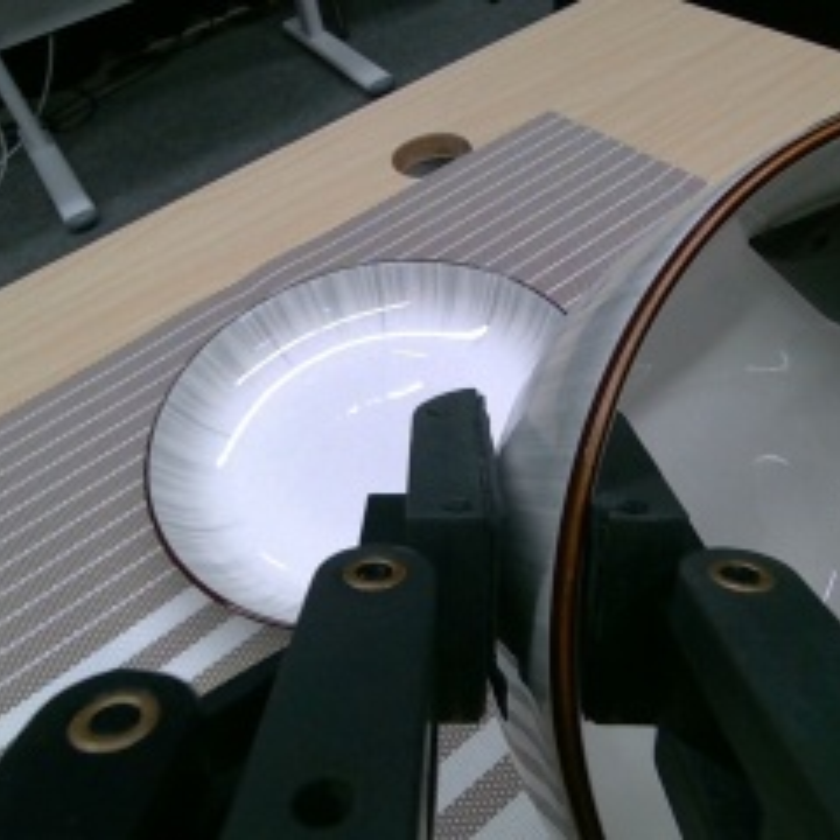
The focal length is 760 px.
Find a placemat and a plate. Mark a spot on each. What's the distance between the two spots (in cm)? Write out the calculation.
Placemat: at (19, 593), depth ≈ 30.3 cm
Plate: at (302, 390), depth ≈ 34.1 cm
Offset in the image plane ≈ 13.5 cm
Depth offset = 34.1 - 30.3 = 3.8 cm
Total distance = sqrt(offset in the image plane^2 + depth offset^2) = sqrt(13.5^2 + 3.8^2) = 14.0 cm
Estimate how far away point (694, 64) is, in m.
0.494
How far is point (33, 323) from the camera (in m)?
0.415
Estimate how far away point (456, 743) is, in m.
0.245
